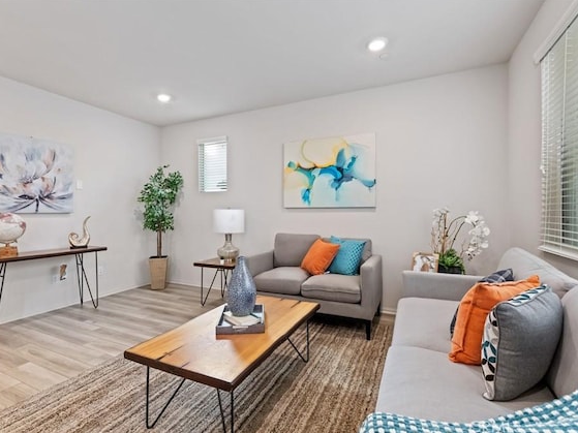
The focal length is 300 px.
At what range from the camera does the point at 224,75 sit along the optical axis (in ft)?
9.87

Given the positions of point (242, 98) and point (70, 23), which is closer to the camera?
point (70, 23)

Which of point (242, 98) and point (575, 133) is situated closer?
point (575, 133)

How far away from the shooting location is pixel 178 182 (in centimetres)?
449

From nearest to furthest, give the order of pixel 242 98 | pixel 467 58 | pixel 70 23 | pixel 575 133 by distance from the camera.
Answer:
1. pixel 575 133
2. pixel 70 23
3. pixel 467 58
4. pixel 242 98

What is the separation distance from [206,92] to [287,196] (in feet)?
5.11

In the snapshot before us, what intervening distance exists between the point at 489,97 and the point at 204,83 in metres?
2.84

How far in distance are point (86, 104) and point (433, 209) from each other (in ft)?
14.1

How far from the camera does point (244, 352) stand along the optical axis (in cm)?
146

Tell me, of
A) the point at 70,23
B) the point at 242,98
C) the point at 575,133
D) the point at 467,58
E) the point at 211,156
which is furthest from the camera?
the point at 211,156

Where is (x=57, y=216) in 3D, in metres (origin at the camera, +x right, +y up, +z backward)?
(-2.73, 0.00, -3.38)

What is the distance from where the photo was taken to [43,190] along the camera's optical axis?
10.6 feet

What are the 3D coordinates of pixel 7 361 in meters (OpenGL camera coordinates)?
(-2.11, -1.09, -2.14)

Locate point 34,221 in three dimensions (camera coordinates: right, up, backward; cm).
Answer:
(-282, -6, -317)

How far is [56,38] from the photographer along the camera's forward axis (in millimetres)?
2274

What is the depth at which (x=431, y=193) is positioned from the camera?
3.18 metres

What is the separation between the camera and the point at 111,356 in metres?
2.27

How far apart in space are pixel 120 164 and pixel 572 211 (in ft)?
15.3

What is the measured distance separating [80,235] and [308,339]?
3105 mm

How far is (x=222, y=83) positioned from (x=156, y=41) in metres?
0.89

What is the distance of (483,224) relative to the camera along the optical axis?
292 centimetres

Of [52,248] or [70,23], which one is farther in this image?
[52,248]

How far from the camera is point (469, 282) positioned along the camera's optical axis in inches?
86.4
